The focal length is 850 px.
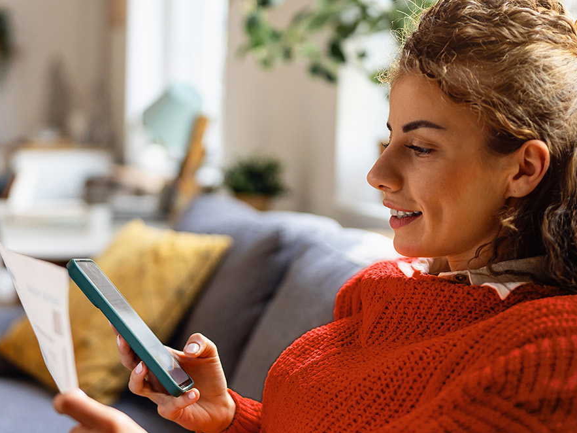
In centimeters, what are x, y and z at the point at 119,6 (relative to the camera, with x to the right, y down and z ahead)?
(-121, -151, 628)

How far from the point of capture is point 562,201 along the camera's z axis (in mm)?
855

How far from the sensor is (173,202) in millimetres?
3429

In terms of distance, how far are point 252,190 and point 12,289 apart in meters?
1.35

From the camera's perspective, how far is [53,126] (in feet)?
24.3

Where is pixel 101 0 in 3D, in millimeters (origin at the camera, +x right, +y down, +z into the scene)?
(-1588, -1836, 7448)

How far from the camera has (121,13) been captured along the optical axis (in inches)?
246

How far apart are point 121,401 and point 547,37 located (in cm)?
142

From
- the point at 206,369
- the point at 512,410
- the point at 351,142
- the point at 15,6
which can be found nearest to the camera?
the point at 512,410

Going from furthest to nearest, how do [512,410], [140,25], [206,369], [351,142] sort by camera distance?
[140,25]
[351,142]
[206,369]
[512,410]

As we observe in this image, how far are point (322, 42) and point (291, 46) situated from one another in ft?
1.42

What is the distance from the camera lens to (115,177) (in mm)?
5167

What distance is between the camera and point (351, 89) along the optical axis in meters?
2.55

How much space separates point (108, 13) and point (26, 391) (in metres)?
5.65

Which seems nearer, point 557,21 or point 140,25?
point 557,21

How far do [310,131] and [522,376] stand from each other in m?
2.18

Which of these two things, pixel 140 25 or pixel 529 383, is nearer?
pixel 529 383

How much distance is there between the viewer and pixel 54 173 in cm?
591

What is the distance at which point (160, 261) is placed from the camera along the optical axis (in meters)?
2.11

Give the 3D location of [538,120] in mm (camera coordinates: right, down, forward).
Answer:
(256, -98, 868)

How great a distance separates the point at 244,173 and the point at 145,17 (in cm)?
335

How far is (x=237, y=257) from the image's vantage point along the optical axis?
6.47 ft

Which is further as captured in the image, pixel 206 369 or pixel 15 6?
pixel 15 6
